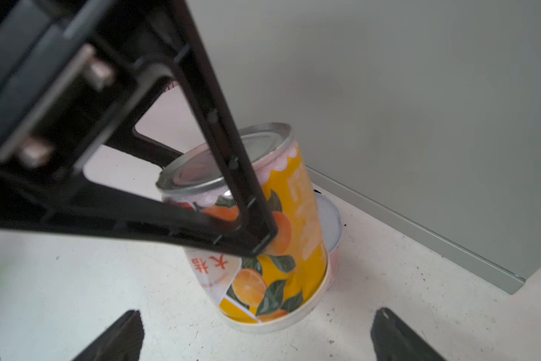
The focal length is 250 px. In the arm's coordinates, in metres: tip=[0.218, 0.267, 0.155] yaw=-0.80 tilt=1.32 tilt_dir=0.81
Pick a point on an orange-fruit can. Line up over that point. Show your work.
Orange-fruit can: at (262, 289)
Where the gripper would land: below the image
Error right in the image ≈ 0.004 m
Error up in the image ≈ 0.013 m
Image right, in the arm's axes = (cos(yaw), sin(yaw)) = (cos(-0.80), sin(-0.80)) = (0.697, -0.717)
Image up, in the arm's axes = (-sin(yaw), cos(yaw)) = (0.717, 0.697)
Move = error right × image right + error up × image up = 0.004 × (0.697, -0.717) + 0.013 × (0.717, 0.697) = (0.012, 0.006) m
New position = tip + move = (0.218, 0.267) + (0.012, 0.006) = (0.230, 0.273) m
Length of the move = √(0.012² + 0.006²) = 0.013 m
Already lined up (within 0.02 m)? 0.013 < 0.02, so yes
